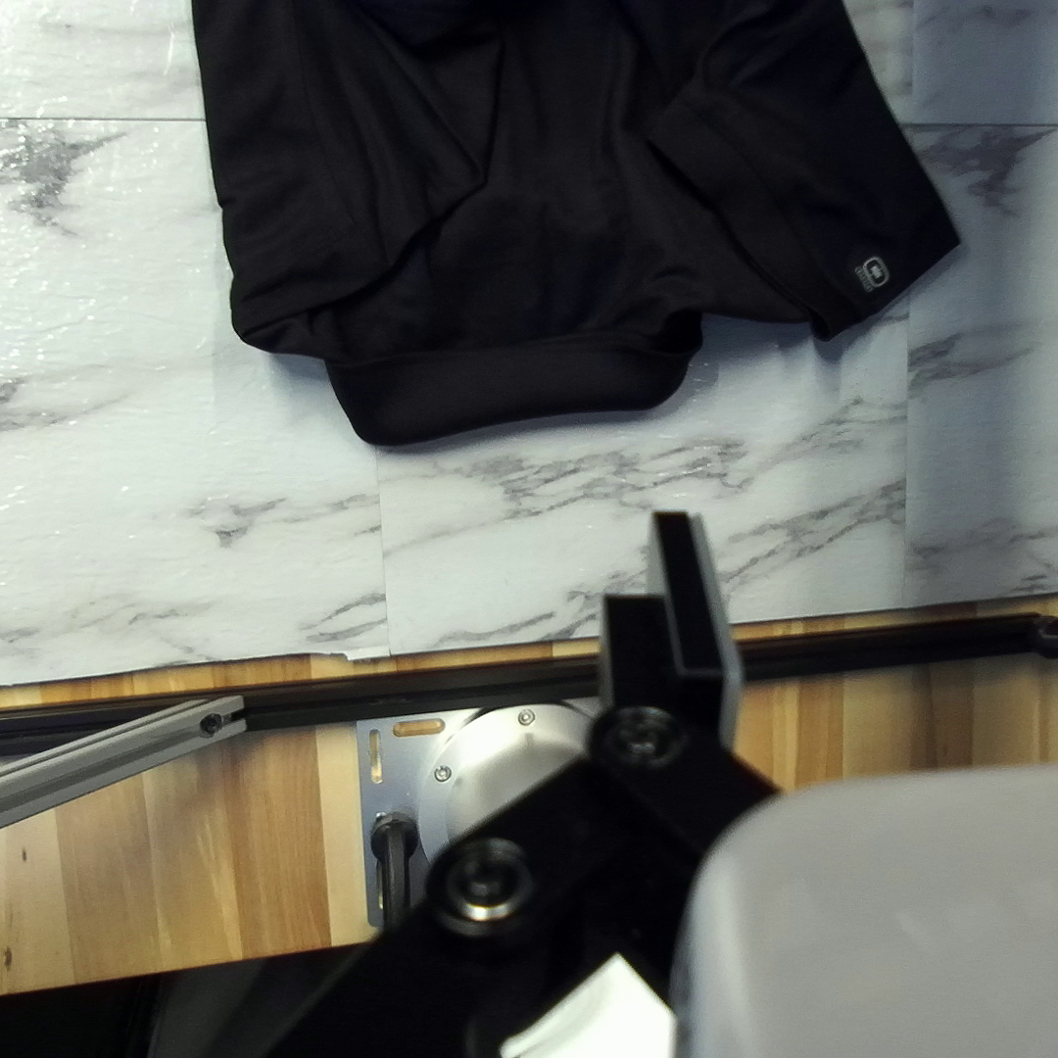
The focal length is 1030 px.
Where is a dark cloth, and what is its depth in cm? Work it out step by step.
Position in the image: (533, 177)
Endpoints: (223, 222), (949, 222)
Size in the image = 949 − 223 = 726 px
True size ≈ 38.4 cm
Depth = focal length × true size / size in the image = 1030 × 38.4 / 726 = 54.5 cm
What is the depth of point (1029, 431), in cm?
61.8
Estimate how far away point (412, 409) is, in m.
0.52
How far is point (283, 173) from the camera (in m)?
0.50
